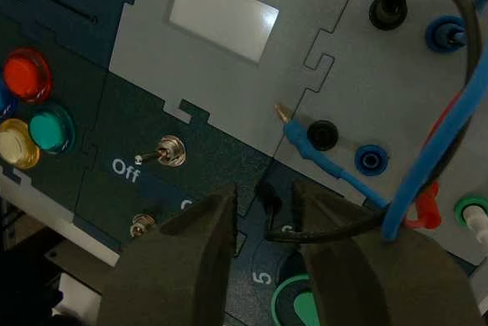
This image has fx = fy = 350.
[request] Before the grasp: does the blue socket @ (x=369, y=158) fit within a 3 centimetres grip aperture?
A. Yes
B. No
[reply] A
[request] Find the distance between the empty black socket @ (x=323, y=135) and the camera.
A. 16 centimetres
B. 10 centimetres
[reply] A
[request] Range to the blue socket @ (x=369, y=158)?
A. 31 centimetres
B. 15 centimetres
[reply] B
